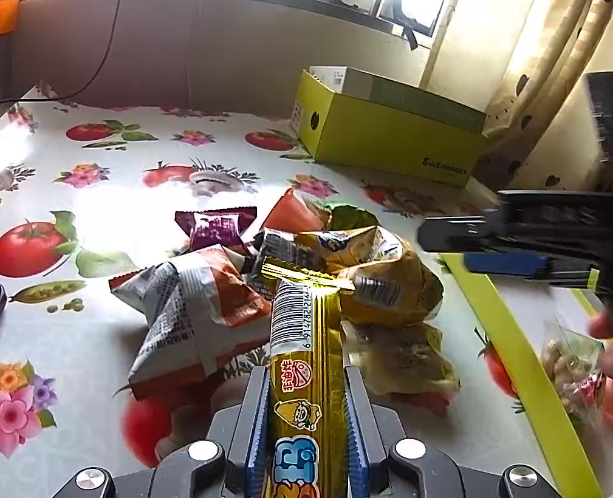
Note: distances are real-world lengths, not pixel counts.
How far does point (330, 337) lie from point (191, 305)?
0.073 metres

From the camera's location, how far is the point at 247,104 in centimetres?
67.3

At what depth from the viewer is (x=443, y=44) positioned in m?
0.595

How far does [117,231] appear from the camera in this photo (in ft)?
0.884

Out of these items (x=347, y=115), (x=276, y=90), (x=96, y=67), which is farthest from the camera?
(x=276, y=90)

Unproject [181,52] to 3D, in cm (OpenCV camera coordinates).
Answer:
(-22.0, -35.9, 58.2)

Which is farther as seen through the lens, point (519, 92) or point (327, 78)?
point (519, 92)

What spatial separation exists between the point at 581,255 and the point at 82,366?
252 mm

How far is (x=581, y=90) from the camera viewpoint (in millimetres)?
696

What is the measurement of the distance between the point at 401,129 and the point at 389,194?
10.2cm

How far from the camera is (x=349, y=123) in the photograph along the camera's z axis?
0.461 m

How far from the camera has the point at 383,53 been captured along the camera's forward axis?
0.675m

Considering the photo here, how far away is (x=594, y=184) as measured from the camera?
2.681 ft

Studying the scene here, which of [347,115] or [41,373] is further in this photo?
[347,115]

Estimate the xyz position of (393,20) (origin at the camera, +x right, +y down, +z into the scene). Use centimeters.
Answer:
(17.8, -47.5, 65.5)

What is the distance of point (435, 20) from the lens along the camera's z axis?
685mm

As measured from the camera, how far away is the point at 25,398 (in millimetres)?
142

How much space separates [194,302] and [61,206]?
20.9 cm

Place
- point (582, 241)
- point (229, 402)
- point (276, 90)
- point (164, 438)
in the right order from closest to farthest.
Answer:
point (582, 241) → point (164, 438) → point (229, 402) → point (276, 90)

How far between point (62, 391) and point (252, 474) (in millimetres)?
145

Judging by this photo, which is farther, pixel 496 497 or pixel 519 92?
pixel 519 92

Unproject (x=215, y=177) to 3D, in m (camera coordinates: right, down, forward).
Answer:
(-0.094, -0.076, 0.376)

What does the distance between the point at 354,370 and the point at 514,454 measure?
0.171 metres
